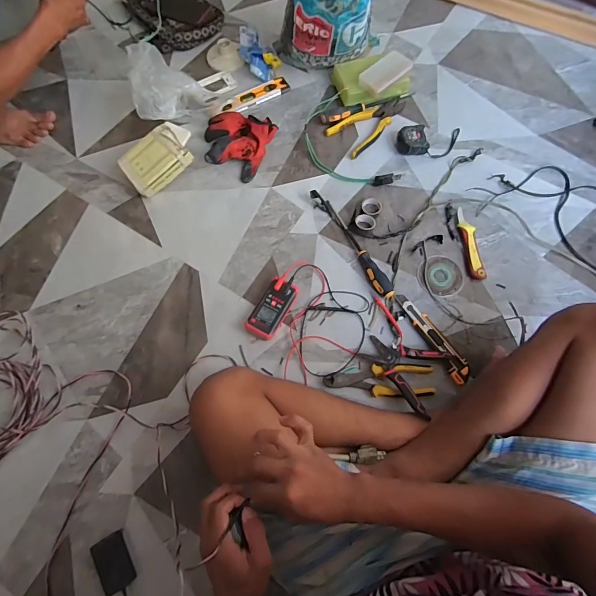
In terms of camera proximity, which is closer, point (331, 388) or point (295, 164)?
point (331, 388)

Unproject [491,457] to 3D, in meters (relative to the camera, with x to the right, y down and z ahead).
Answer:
(0.277, 0.228, 0.507)

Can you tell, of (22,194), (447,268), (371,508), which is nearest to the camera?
(371,508)

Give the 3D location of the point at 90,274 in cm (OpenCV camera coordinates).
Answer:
(-43.9, -4.9, 74.8)

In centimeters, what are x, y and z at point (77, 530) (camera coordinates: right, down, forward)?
(-36.3, 38.4, 58.5)

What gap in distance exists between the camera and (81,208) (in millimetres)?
806

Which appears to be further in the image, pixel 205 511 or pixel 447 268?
pixel 447 268

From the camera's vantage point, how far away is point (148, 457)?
61.9 cm

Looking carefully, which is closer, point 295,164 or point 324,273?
point 324,273

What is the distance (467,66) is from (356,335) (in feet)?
2.60

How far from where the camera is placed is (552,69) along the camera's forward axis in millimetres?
902

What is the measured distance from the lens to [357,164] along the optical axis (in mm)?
831

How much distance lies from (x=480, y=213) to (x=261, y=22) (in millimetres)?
797

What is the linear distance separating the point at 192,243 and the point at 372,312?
410 mm

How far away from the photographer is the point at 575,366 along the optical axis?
1.560 feet

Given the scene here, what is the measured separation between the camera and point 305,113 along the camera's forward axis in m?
0.89

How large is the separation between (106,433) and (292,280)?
1.442 feet

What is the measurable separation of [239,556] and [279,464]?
0.349 ft

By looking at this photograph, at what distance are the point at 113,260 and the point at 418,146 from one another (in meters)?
0.73

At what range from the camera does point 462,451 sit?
52.3cm

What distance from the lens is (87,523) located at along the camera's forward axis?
0.59 m

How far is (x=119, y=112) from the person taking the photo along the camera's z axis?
926 mm

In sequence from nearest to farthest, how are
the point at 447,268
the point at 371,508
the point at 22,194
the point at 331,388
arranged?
the point at 371,508, the point at 331,388, the point at 447,268, the point at 22,194
